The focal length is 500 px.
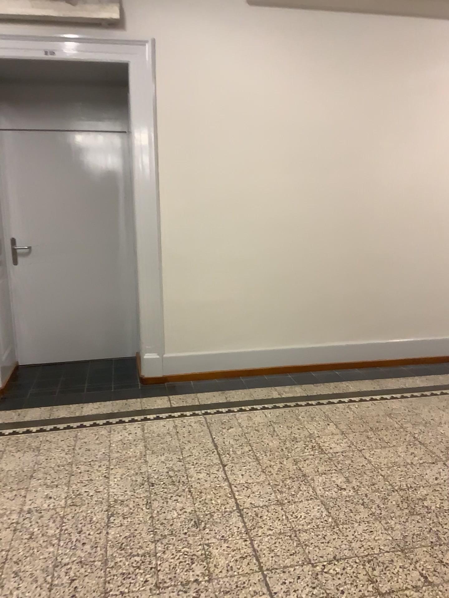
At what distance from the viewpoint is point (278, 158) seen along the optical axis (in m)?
3.82

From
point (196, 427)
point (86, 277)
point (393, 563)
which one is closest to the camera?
point (393, 563)

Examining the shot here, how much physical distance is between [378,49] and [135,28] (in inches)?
72.5

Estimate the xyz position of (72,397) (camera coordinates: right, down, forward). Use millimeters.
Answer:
(-1095, 760, 3604)

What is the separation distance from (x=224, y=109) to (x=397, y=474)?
106 inches

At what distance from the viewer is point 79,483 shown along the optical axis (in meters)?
2.55

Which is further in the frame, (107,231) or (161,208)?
(107,231)

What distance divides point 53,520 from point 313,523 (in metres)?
1.17

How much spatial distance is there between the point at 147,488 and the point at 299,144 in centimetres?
269

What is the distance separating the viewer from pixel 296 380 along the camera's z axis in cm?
392

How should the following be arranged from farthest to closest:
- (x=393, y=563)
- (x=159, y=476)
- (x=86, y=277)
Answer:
(x=86, y=277), (x=159, y=476), (x=393, y=563)

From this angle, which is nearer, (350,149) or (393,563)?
(393,563)

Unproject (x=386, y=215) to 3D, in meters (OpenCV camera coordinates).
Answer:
(1.34, -0.64, 4.10)

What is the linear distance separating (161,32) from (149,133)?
685 mm

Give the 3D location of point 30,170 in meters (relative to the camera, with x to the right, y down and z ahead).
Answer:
(-1.58, -1.00, 4.06)

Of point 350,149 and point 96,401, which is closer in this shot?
point 96,401

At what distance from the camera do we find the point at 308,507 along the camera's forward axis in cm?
235

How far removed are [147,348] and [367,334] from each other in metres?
1.88

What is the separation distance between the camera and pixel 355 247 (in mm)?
4105

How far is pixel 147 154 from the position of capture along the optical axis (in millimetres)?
3617

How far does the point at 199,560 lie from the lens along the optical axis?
200cm

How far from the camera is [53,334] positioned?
437 centimetres

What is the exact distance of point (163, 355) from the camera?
391 centimetres
